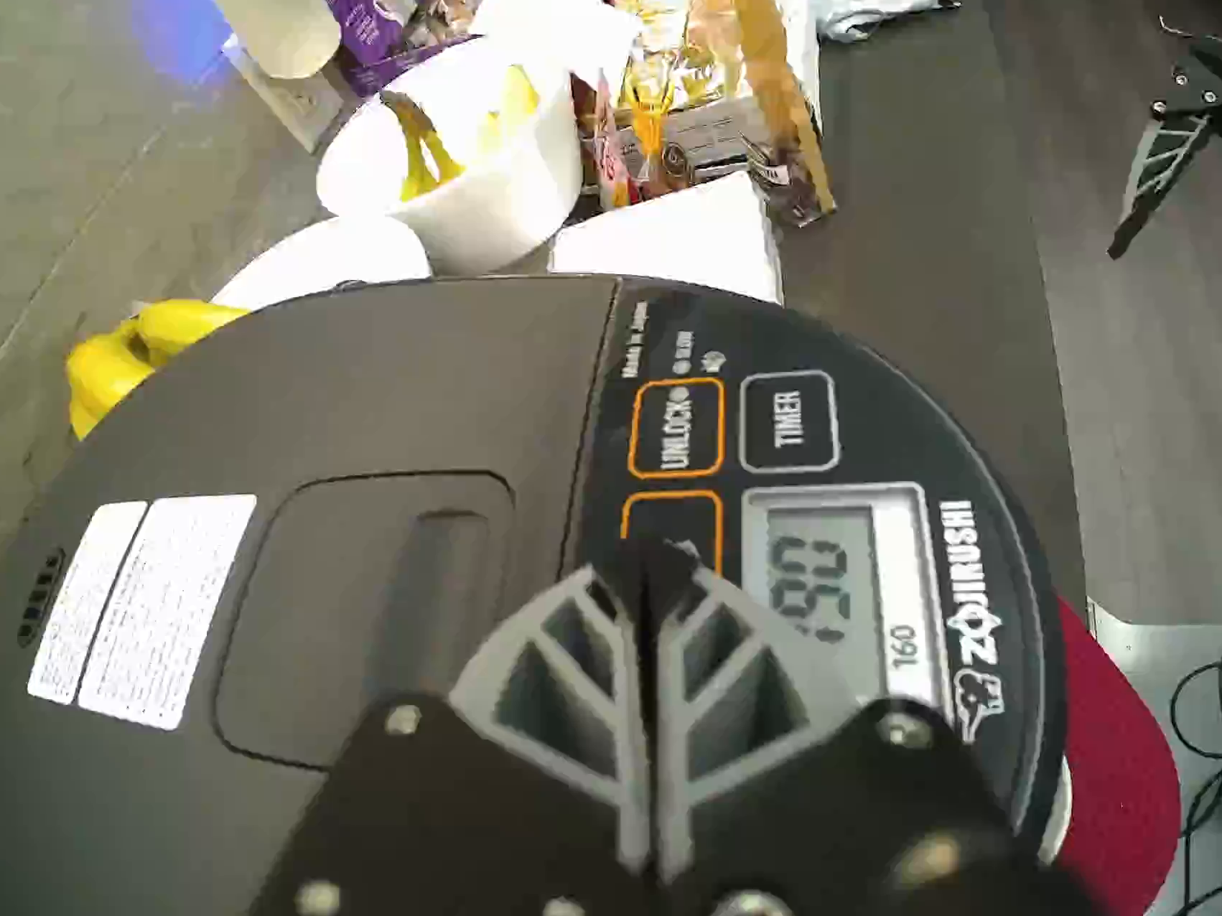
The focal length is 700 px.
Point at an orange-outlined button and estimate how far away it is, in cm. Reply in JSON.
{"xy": [670, 382], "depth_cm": 14.0}
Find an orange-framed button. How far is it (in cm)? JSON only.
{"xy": [676, 516], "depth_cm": 12.2}
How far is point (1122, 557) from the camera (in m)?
1.14
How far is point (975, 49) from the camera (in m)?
0.67
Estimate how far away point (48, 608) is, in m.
0.16
